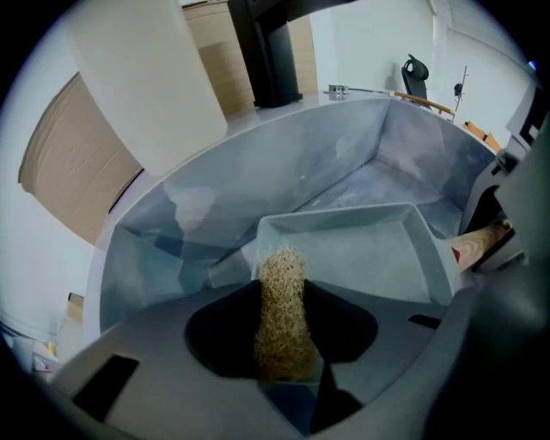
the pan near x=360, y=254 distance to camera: 13.7 cm
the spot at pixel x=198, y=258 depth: 14.2 cm
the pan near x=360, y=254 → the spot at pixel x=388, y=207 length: 6.8 cm
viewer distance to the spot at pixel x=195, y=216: 10.7 cm
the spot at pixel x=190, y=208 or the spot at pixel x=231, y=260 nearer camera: The spot at pixel x=190, y=208
